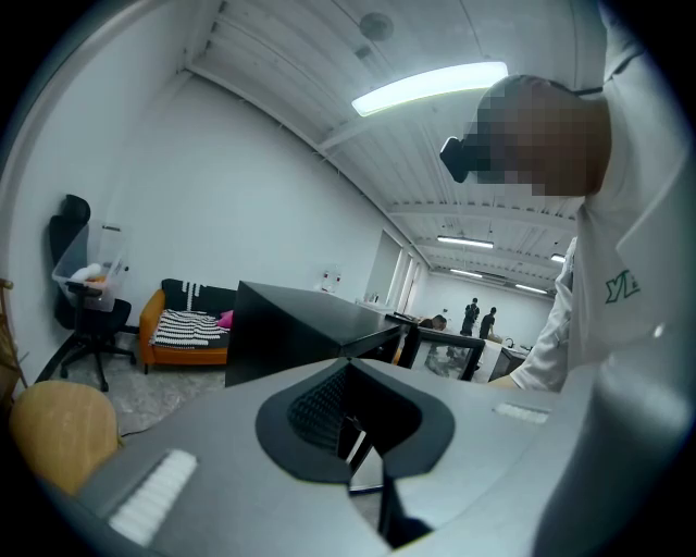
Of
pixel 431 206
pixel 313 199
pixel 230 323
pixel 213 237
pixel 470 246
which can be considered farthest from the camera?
pixel 470 246

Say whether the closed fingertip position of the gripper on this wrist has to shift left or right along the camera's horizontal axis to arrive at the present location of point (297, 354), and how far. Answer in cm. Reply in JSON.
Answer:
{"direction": "left", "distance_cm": 8.2}

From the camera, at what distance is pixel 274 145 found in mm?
1581

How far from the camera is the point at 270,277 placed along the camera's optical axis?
198.5 centimetres

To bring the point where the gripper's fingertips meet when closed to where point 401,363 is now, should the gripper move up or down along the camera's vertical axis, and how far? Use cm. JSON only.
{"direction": "down", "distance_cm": 22.2}

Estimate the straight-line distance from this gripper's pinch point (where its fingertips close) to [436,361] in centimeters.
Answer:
55.8

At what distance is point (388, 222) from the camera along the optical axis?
3632mm

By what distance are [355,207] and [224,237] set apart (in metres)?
2.11

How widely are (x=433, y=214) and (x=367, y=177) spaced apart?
1.34 metres

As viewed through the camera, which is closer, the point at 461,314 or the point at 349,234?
the point at 349,234

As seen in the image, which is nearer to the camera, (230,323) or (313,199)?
(230,323)

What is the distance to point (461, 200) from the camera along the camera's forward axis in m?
2.22

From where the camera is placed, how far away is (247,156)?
1.42m

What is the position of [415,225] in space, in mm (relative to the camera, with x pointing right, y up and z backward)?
(1693, 1285, -3762)

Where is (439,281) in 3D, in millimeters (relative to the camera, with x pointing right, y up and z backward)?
(2916, -104, -4759)

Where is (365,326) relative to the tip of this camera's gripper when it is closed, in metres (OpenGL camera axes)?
(0.029, -0.041, -0.199)

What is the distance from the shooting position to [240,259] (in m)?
1.68

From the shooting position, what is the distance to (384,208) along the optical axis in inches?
121.98

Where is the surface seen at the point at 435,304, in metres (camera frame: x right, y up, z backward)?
(2.748, -0.814, -4.711)

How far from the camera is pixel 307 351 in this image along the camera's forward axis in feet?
0.71

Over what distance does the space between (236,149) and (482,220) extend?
3.87 meters

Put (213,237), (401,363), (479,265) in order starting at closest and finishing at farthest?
1. (401,363)
2. (213,237)
3. (479,265)

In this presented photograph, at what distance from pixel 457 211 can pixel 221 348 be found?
3489mm

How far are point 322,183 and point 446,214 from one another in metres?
2.10

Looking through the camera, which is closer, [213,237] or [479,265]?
[213,237]

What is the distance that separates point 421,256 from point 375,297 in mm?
2214

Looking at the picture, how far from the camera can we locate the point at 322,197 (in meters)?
2.26
